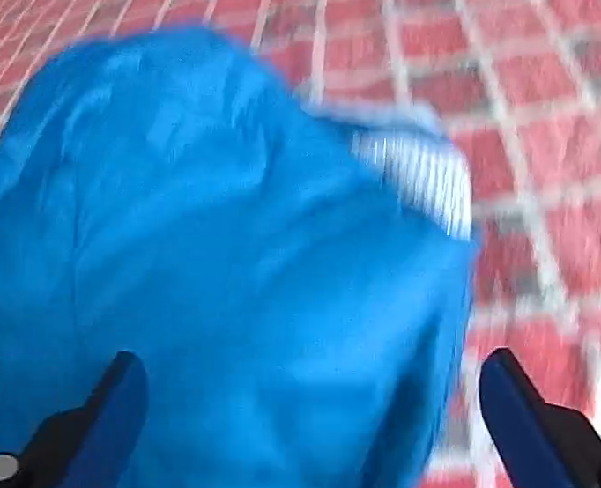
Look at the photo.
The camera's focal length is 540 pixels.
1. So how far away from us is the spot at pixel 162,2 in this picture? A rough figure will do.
42 cm from the camera.
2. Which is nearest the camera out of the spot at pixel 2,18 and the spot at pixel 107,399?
The spot at pixel 107,399 sits closer.
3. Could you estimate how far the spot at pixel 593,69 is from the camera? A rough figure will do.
Maybe 24 cm.
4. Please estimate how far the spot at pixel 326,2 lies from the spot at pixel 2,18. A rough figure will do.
Best guess: 47 cm.
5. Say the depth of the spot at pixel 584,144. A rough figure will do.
Close to 22 cm.
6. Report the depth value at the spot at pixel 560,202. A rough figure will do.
It's about 21 cm away.
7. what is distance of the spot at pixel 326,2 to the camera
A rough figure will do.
35 cm from the camera.
